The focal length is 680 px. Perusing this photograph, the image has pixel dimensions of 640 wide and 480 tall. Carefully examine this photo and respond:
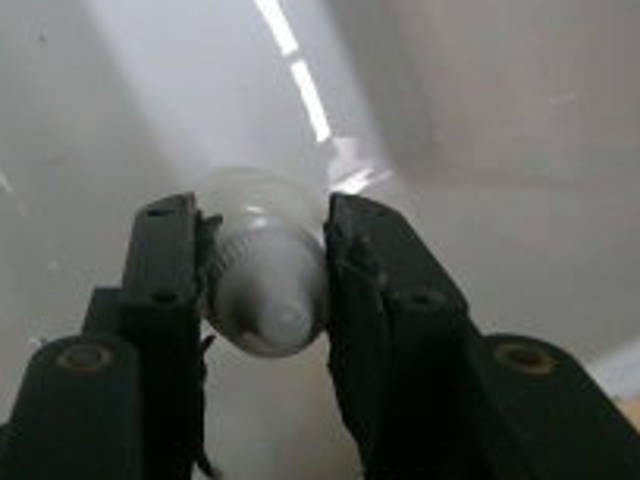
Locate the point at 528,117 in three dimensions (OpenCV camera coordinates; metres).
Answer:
(0.053, -0.032, 0.189)

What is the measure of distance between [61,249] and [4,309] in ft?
0.085

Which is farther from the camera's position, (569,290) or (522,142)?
(522,142)

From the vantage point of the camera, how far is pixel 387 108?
8.50 inches

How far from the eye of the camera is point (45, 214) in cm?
19.8

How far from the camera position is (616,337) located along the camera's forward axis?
110mm

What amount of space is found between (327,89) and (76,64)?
7.6cm

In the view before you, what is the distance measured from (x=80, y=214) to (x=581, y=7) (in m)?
0.142

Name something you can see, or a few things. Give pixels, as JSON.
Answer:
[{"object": "grey ribbed cap", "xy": [268, 299]}]

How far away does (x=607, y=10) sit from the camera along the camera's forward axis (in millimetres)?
145

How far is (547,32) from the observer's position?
0.169 metres

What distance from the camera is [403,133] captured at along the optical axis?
218 millimetres

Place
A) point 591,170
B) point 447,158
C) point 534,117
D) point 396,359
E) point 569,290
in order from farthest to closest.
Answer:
point 447,158, point 534,117, point 591,170, point 569,290, point 396,359

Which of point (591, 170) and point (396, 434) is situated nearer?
point (396, 434)

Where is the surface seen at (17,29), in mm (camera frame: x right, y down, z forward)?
(-89, -62, 187)

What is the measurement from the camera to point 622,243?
0.131 m

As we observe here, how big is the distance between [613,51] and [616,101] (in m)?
0.011

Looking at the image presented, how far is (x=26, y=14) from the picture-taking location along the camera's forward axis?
18.7 cm
